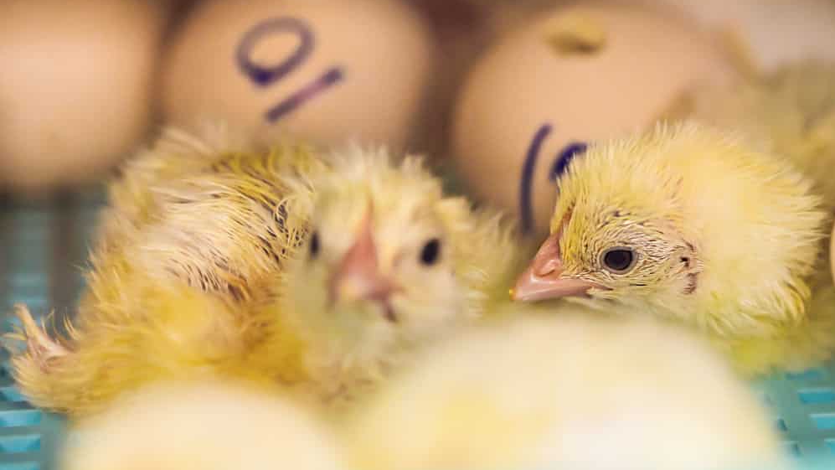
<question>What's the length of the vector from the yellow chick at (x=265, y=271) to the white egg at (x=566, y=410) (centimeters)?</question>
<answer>It's about 8.3 centimeters.</answer>
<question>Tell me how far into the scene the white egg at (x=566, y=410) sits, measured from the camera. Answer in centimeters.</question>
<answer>23.7 centimeters, roughly.</answer>
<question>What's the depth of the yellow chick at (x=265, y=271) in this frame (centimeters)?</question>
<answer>Around 30.4 centimeters.</answer>
